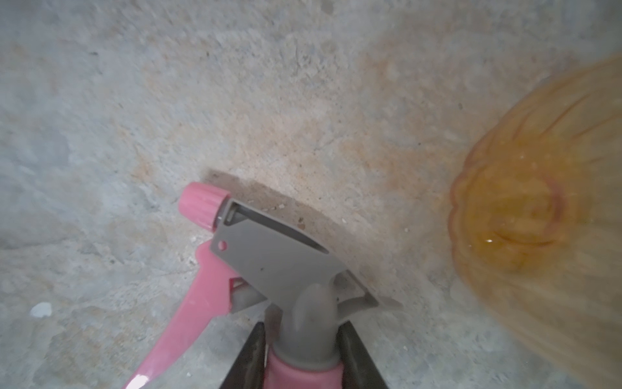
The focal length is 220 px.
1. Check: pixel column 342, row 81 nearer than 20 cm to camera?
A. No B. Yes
B. Yes
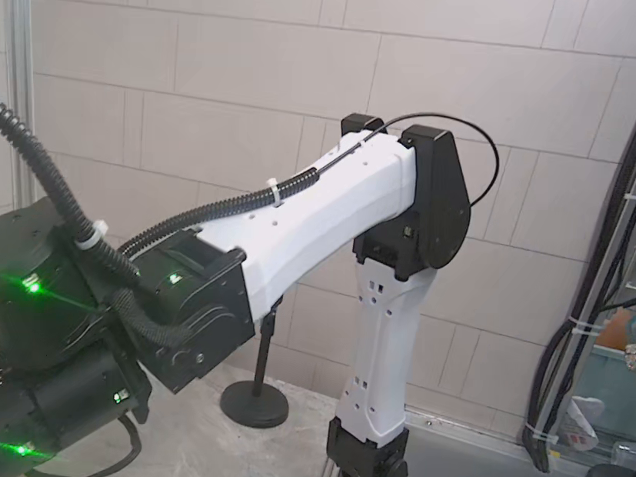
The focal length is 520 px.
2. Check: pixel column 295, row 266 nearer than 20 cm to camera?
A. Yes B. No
B. No
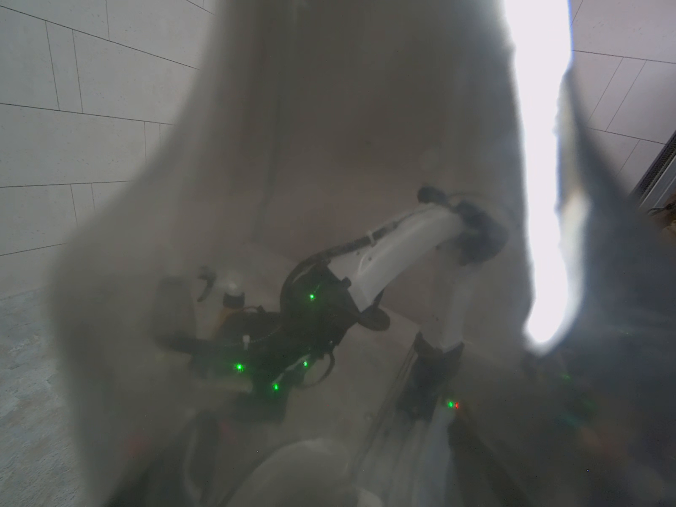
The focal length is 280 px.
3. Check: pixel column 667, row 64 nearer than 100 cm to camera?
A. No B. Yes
B. Yes
